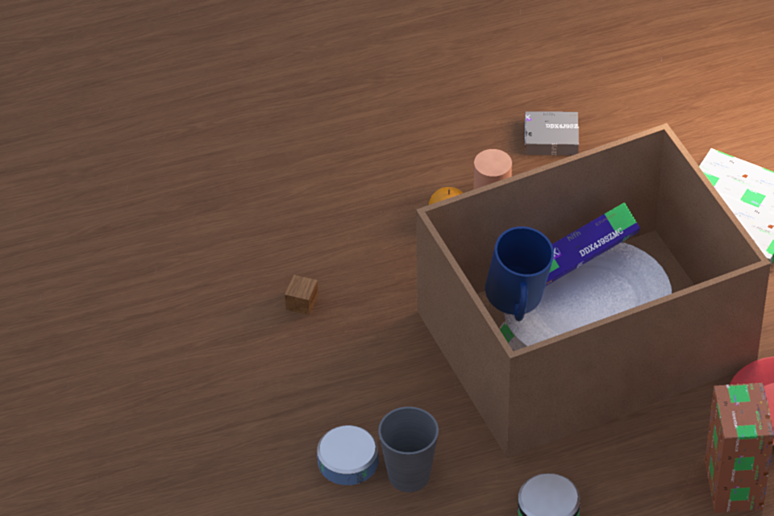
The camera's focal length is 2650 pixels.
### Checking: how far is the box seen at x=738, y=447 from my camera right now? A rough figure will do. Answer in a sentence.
I'd estimate 12 ft.

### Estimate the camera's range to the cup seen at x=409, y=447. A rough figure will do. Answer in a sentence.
The camera is 12 ft from the cup seen at x=409, y=447.

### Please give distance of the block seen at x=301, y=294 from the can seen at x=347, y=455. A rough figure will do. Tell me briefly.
About 1 ft, straight-line.

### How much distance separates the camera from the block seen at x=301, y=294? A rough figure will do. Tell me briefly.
Somewhere near 13 ft.

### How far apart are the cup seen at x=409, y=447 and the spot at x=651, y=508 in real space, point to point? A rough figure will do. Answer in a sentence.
It comes to 1 ft.

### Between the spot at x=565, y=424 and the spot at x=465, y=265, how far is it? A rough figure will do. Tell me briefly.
1 ft

